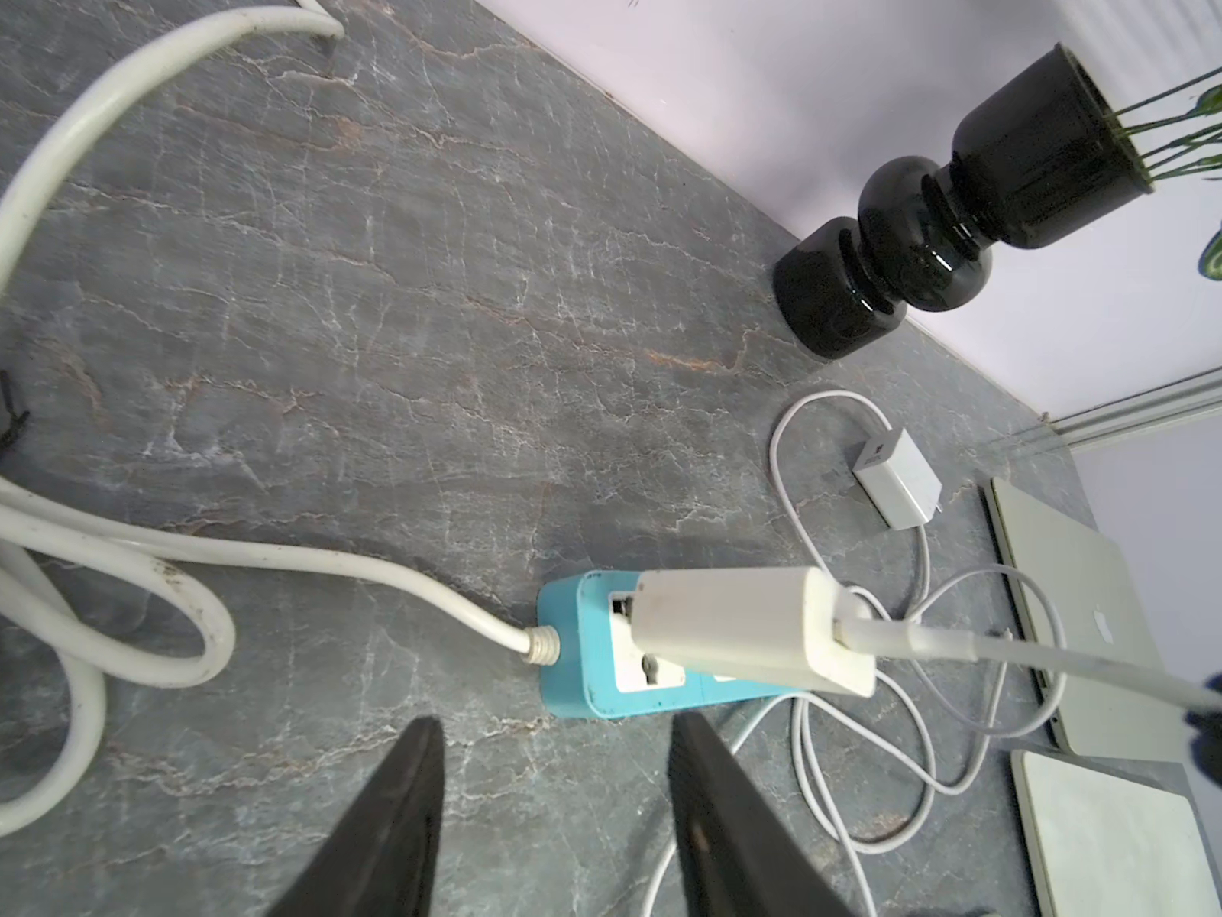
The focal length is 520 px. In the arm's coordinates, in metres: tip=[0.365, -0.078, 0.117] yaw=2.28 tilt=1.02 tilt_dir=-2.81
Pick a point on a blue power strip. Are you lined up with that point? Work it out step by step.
Blue power strip: at (573, 606)
Going straight down, the gripper lands at: (390, 731)
Gap right in the image ~ 0.056 m
Gap up in the image ~ 0.039 m
Image right, in the arm's axes = (cos(yaw), sin(yaw)) = (cos(2.28), sin(2.28)) = (-0.651, 0.759)
Image up, in the arm's axes = (-sin(yaw), cos(yaw)) = (-0.759, -0.651)
Move = gap right * image right + gap up * image up = 0.056 * (-0.651, 0.759) + 0.039 * (-0.759, -0.651) = (-0.066, 0.017) m
Goal = tip + move = (0.365, -0.078) + (-0.066, 0.017) = (0.299, -0.061) m
Length of the move = sqrt((-0.066)**2 + 0.017**2) = 0.068 m
Lined up (within 0.02 m)? 0.068 >= 0.02, so no
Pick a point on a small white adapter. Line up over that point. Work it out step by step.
Small white adapter: at (747, 622)
Going straight down, the gripper lands at: (390, 731)
Gap right in the image ~ 0.083 m
Gap up in the image ~ 0.028 m
Image right, in the arm's axes = (cos(yaw), sin(yaw)) = (cos(2.28), sin(2.28)) = (-0.651, 0.759)
Image up, in the arm's axes = (-sin(yaw), cos(yaw)) = (-0.759, -0.651)
Move = gap right * image right + gap up * image up = 0.083 * (-0.651, 0.759) + 0.028 * (-0.759, -0.651) = (-0.075, 0.045) m
Goal = tip + move = (0.365, -0.078) + (-0.075, 0.045) = (0.290, -0.033) m
Length of the move = sqrt((-0.075)**2 + 0.045**2) = 0.087 m
Lined up before the move (within 0.02 m)? 0.087 >= 0.02, so no
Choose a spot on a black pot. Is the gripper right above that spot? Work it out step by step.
Black pot: at (1042, 170)
Going straight down, the gripper lands at: (390, 731)
Gap right in the image ~ 0.274 m
Gap up in the image ~ 0.253 m
Image right, in the arm's axes = (cos(yaw), sin(yaw)) = (cos(2.28), sin(2.28)) = (-0.651, 0.759)
Image up, in the arm's axes = (-sin(yaw), cos(yaw)) = (-0.759, -0.651)
Move = gap right * image right + gap up * image up = 0.274 * (-0.651, 0.759) + 0.253 * (-0.759, -0.651) = (-0.370, 0.043) m
Goal = tip + move = (0.365, -0.078) + (-0.370, 0.043) = (-0.005, -0.035) m
Length of the move = sqrt((-0.370)**2 + 0.043**2) = 0.372 m
Lined up (within 0.02 m)? 0.372 >= 0.02, so no
